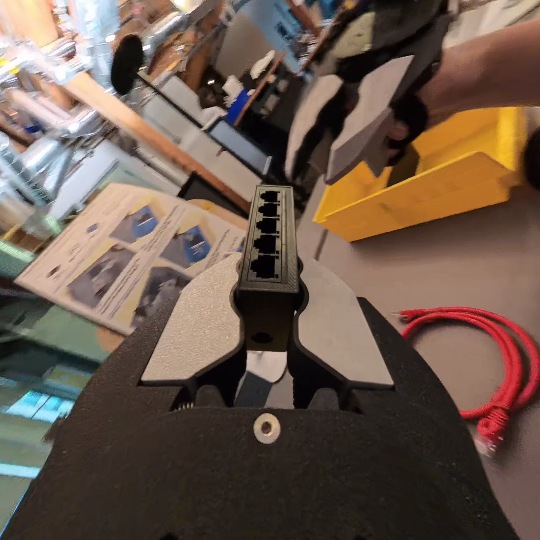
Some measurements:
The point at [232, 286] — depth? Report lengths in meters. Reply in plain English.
Along the camera's viewing axis, the point at [232, 286] is 0.098 meters out.
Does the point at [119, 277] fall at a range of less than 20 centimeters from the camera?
no
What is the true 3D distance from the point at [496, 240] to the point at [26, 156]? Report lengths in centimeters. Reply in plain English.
Straight-line distance, the point at [496, 240] to the point at [26, 156]: 388.4 centimeters.
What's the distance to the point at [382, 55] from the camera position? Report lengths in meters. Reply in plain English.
The point at [382, 55] appears at a camera distance of 0.161 meters.
